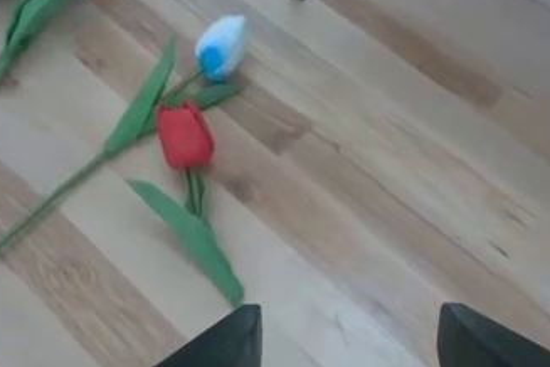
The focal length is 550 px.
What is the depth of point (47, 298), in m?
0.343
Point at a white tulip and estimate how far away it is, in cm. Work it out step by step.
Pixel: (221, 41)
Endpoints: (220, 17), (220, 81)
Size in the image = 81 - 17 = 64 px
True size: about 4.6 cm
Depth = focal length * true size / size in the image = 550 * 4.6 / 64 = 39.5 cm
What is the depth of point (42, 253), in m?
0.355
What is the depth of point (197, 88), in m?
0.409
